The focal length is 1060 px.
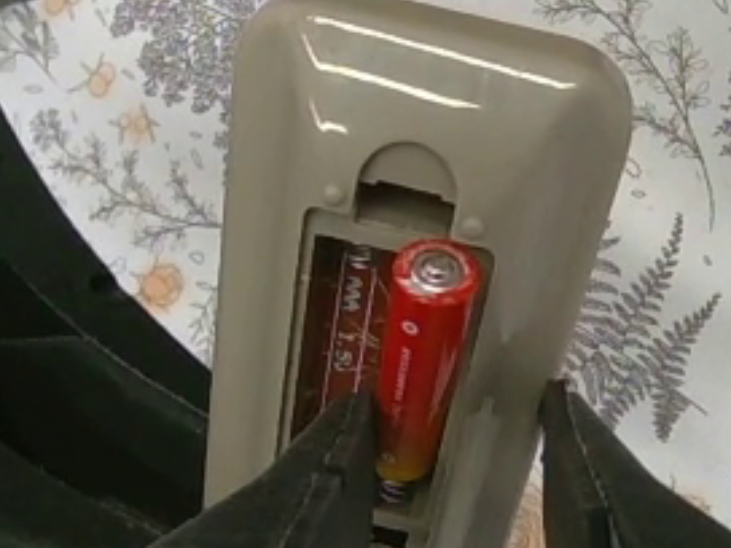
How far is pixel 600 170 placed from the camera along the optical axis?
0.12 metres

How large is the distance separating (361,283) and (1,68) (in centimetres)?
39.1

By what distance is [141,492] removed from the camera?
19.3 cm

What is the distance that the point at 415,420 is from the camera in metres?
0.14

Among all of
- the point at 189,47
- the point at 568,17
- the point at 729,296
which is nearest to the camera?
the point at 729,296

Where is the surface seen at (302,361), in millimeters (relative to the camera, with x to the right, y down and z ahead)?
(-8, 12, 144)

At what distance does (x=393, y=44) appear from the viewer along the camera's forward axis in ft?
0.40

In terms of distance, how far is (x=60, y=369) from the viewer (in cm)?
18.4

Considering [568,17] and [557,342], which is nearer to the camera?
[557,342]

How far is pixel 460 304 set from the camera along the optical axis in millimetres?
124

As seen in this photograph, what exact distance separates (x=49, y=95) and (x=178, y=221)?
0.09 metres

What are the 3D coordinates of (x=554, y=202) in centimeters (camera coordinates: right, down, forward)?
(2.3, -0.8, 12.4)

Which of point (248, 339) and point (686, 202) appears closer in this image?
point (248, 339)

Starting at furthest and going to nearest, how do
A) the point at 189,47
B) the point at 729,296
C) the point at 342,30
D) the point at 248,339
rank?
the point at 189,47 → the point at 729,296 → the point at 248,339 → the point at 342,30

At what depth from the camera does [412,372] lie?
13.3cm

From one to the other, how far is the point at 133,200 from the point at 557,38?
1.101 ft

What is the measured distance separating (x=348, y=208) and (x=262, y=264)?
1.6 centimetres

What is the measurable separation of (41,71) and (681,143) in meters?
0.28

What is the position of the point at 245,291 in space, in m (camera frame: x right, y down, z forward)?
(-0.015, 0.002, 0.142)

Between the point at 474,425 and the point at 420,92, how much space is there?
0.152 feet

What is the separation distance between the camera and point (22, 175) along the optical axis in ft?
0.62

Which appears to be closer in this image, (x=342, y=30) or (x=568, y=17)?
(x=342, y=30)

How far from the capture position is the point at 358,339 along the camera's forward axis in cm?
14.3
